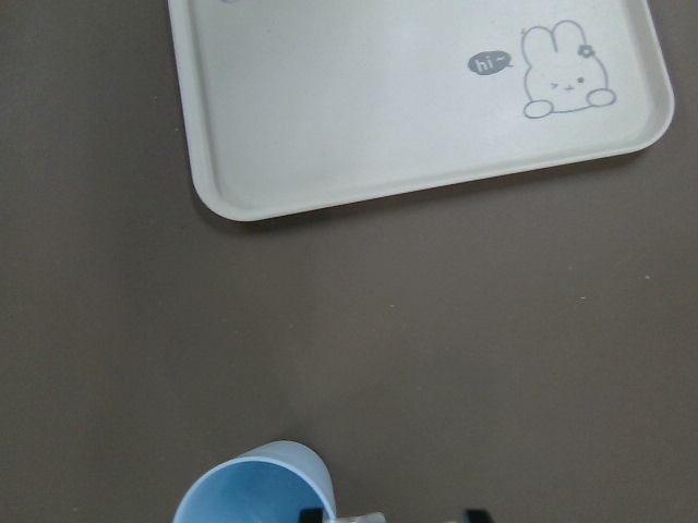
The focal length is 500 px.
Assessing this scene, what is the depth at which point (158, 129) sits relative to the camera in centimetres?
33.9

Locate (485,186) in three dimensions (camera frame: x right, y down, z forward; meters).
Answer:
(0.087, -0.047, 0.324)

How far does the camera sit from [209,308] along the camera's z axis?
12.66 inches

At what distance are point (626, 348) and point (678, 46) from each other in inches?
7.98

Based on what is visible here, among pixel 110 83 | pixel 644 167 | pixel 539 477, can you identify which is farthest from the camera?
pixel 110 83

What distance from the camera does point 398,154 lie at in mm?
328

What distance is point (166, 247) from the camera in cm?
32.8

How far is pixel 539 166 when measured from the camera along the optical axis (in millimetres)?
316

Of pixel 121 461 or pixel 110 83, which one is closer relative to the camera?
pixel 121 461

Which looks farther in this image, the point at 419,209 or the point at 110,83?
the point at 110,83

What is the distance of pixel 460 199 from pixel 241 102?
0.159 meters

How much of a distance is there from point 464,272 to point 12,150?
12.34 inches

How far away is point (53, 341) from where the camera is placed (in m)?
0.323

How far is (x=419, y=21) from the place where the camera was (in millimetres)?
340

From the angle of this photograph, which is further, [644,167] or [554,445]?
[644,167]

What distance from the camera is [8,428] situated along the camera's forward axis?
0.317m

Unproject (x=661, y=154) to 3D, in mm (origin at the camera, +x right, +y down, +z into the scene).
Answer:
(199, -68, 322)

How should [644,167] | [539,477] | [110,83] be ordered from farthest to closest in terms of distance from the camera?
1. [110,83]
2. [644,167]
3. [539,477]

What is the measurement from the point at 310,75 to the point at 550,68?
0.521ft

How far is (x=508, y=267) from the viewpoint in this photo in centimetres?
31.7

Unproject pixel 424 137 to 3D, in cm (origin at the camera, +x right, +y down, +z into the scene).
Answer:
(4.8, -8.0, 32.9)

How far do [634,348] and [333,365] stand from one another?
18.4cm

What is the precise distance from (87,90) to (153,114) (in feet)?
0.165
